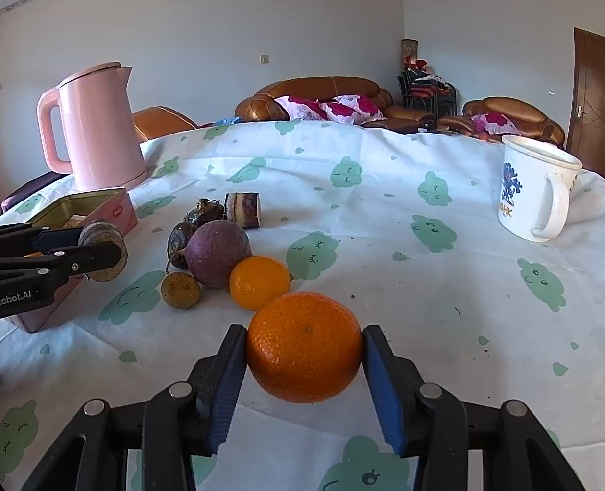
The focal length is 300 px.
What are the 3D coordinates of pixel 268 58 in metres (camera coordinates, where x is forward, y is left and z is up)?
(2.606, 0.345, 1.889)

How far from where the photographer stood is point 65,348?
0.536 ft

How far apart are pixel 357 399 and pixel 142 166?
51.4 centimetres

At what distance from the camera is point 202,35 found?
210.7cm

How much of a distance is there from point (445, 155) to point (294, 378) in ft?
1.230

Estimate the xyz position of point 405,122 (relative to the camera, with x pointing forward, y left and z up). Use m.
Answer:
(2.922, -1.104, 1.333)

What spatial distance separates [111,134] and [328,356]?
0.491 metres

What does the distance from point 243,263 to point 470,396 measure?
0.162 m

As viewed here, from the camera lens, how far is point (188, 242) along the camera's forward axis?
0.211 meters

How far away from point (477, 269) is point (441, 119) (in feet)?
11.420

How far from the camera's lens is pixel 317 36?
280.6cm

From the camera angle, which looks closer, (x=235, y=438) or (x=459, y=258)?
(x=235, y=438)

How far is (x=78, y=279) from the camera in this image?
0.766 feet

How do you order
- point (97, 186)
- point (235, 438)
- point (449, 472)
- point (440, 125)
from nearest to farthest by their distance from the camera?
point (449, 472) < point (235, 438) < point (97, 186) < point (440, 125)

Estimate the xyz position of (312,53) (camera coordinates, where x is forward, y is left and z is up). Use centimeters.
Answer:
(287.9, -11.4, 215.7)

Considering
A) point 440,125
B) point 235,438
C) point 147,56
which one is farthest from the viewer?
point 440,125

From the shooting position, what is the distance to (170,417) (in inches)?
2.40

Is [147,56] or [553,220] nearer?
[553,220]

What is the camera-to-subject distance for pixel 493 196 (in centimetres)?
32.9

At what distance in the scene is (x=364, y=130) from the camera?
16.55 inches

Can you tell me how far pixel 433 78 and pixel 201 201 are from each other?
4089mm

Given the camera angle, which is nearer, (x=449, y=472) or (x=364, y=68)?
(x=449, y=472)

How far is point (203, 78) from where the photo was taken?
7.588 feet
